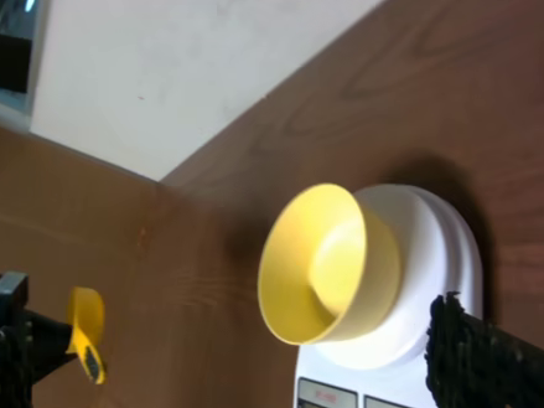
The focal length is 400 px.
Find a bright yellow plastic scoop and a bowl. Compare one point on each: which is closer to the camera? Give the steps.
Bright yellow plastic scoop: pixel (86, 304), depth ≈ 39.2 cm
Bowl: pixel (331, 259), depth ≈ 33.5 cm
Comparison: 33.5 < 39.2
Closer to the camera: bowl
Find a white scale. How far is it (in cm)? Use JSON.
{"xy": [363, 394], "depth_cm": 28.5}
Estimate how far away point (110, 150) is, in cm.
98.8
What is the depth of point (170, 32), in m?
0.581
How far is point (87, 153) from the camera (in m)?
1.029
